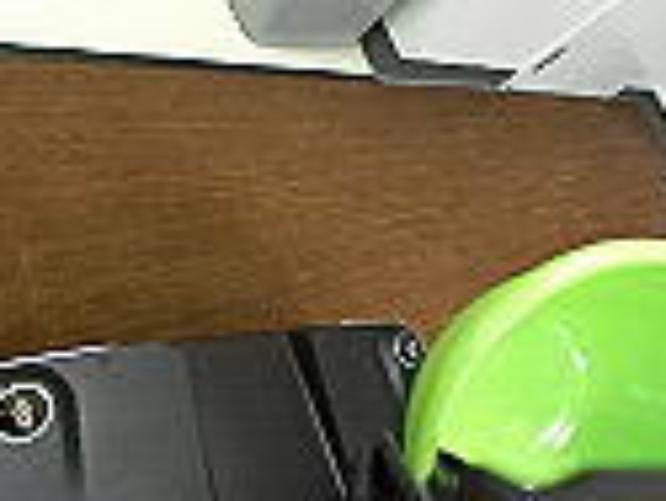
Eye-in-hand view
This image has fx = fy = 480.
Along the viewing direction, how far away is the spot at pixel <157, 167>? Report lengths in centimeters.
92.8 cm from the camera.
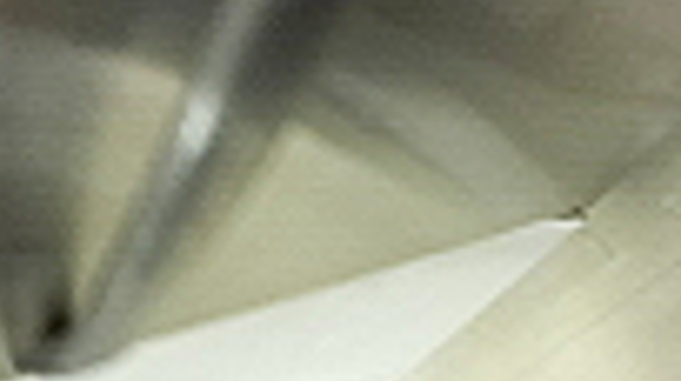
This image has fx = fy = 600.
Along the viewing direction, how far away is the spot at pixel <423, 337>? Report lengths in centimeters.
93.4 cm from the camera.
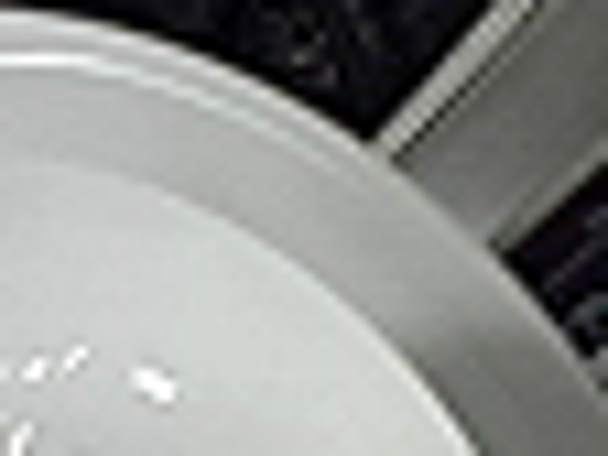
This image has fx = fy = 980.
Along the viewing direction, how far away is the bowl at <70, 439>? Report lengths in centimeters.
18.3 cm from the camera.
